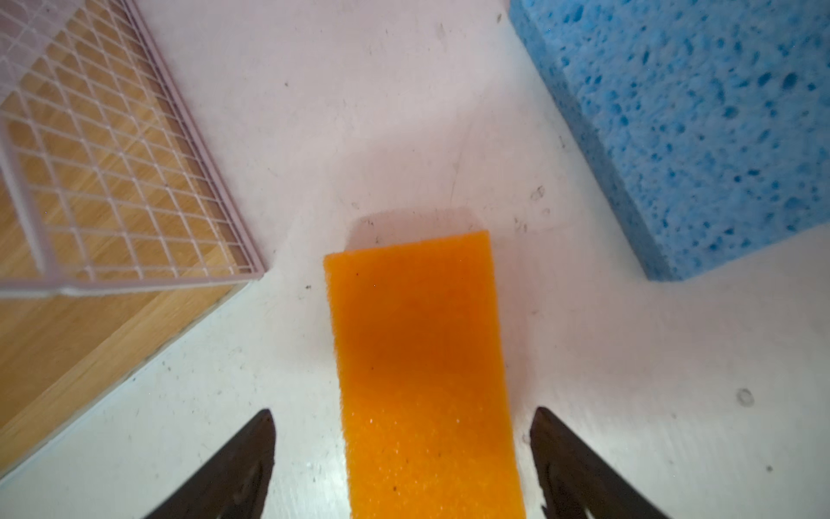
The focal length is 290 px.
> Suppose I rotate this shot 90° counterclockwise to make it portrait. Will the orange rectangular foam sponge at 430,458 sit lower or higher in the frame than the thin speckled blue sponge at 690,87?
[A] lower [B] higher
A
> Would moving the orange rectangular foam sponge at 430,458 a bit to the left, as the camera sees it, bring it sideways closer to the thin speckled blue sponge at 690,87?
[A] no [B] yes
A
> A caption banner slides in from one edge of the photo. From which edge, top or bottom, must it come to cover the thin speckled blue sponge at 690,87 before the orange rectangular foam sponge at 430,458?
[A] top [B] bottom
A
